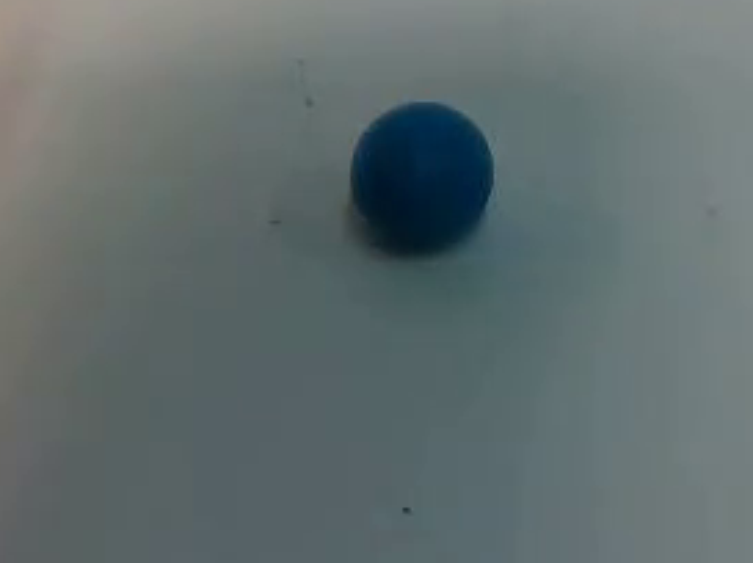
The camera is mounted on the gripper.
The true width of the blue ball is 4 cm.
